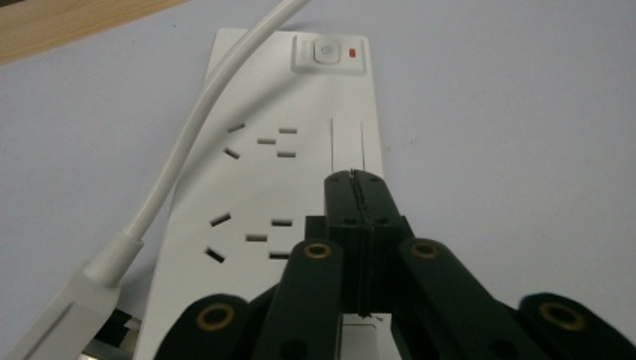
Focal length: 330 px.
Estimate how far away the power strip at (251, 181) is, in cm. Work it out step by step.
Actual span ≈ 14.4 cm
Edges: (151, 285), (370, 60)
Span in the image = √((370 - 151)² + (285 - 60)²) = 314 px
Depth = focal length × actual span / span in the image = 330 × 14.4 / 314 = 15.1 cm
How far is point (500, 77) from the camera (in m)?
0.210
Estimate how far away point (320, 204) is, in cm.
13.0
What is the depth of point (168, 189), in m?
0.120
